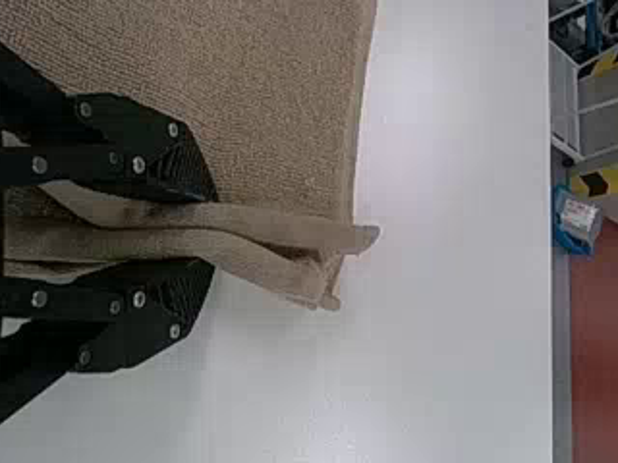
The depth of the spot at pixel x=298, y=193 exceeds that of the spot at pixel x=174, y=363 by 5.4 cm.
The z-distance from the camera to the spot at pixel x=601, y=409 is 179.0 cm.
Between the spot at pixel x=82, y=244 and the spot at pixel x=447, y=132, the greater distance from the camera belongs to the spot at pixel x=447, y=132.
distance from the spot at pixel x=298, y=193 to the spot at pixel x=447, y=132 is roughly 14.2 cm
The range from the camera to the spot at pixel x=356, y=415 is 23.6 cm.
